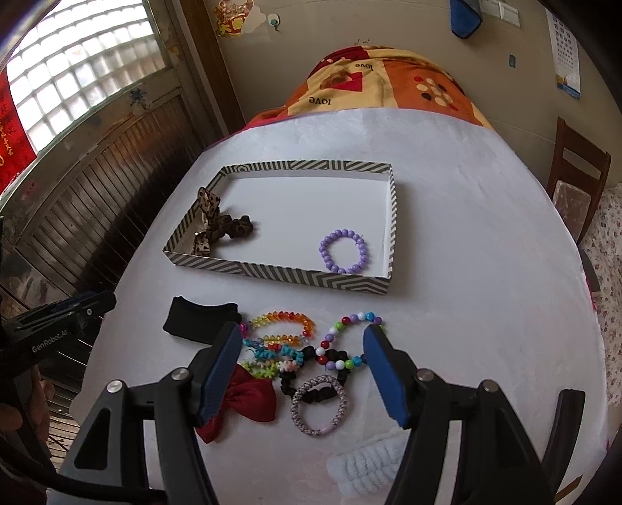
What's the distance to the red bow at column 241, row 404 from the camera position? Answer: 202 mm
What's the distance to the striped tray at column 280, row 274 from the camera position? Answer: 279 mm
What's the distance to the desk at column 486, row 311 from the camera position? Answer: 219 mm
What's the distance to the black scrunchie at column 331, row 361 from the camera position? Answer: 215 mm
